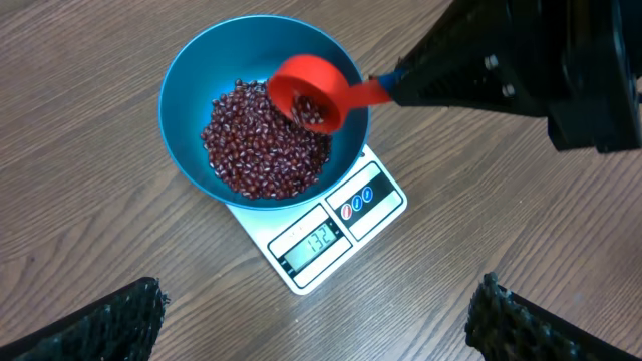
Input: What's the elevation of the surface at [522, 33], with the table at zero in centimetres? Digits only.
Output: 24.7
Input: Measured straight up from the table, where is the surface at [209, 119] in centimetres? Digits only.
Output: 4.6
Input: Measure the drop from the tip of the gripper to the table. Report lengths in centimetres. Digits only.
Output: 24.4
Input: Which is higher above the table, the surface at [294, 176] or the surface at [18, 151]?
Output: surface at [294, 176]
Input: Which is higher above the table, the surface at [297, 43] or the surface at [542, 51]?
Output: surface at [542, 51]
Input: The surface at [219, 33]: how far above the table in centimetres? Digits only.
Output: 9.8
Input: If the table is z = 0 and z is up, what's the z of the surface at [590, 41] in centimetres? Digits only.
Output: 27.0
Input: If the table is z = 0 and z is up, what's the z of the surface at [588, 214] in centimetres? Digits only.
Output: 0.0
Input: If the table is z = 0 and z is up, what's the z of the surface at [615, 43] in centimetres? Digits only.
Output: 27.3
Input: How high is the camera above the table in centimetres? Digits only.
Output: 34.4
